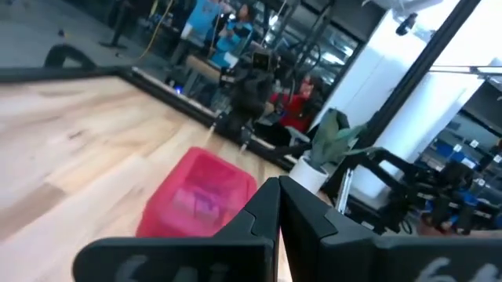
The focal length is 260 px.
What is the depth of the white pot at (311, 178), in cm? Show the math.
True size ≈ 9.1 cm
Edge pixels: (295, 165), (322, 184)
Apparent size = √((322 - 295)² + (184 - 165)²) = 33 px
Depth = focal length × true size / apparent size = 260 × 9.1 / 33 = 71.7 cm
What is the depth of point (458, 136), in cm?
380.2
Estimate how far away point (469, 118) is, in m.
3.76
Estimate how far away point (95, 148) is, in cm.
40.0
